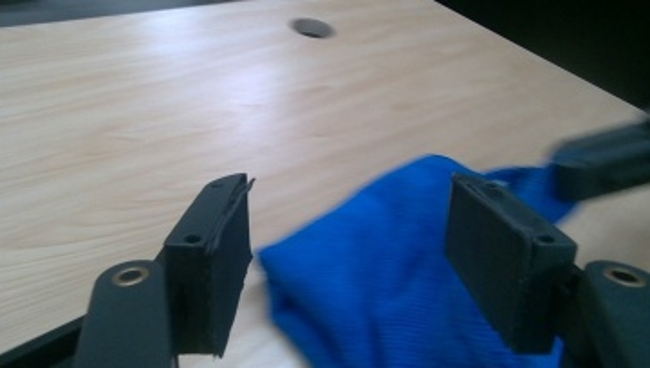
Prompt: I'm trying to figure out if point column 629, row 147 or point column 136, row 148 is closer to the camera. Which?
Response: Measured from the camera, the closer of point column 629, row 147 and point column 136, row 148 is point column 629, row 147.

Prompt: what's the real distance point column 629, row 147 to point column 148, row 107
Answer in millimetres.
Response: Straight-line distance, point column 629, row 147 to point column 148, row 107: 286mm.

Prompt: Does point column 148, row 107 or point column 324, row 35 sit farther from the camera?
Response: Of point column 148, row 107 and point column 324, row 35, the more remote from the camera is point column 324, row 35.

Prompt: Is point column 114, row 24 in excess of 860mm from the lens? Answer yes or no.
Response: no

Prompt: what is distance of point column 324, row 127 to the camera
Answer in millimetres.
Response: Relative to the camera, point column 324, row 127 sits at a depth of 309mm.

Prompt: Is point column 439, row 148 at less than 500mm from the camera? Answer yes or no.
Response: yes

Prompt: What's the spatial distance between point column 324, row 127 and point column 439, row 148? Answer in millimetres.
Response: The Euclidean distance from point column 324, row 127 to point column 439, row 148 measures 95mm.

